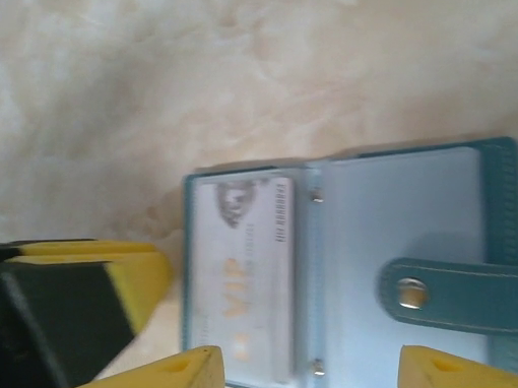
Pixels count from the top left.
(1) Because of the card holder near (408,240), which side of the frame is the safe lane, right or left?
Solution: Left.
(2) Would nudging the camera leftward bring the card holder near (408,240) closer to the middle of the view?
Solution: No.
